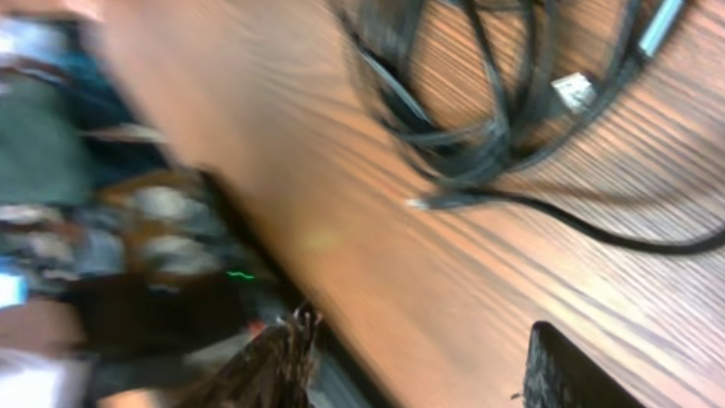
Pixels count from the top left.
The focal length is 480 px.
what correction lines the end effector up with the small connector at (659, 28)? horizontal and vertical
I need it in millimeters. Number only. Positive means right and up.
(+78, +47)
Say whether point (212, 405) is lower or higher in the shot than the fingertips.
lower
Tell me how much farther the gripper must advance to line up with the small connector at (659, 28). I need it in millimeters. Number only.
94
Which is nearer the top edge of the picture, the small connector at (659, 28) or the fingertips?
the small connector at (659, 28)
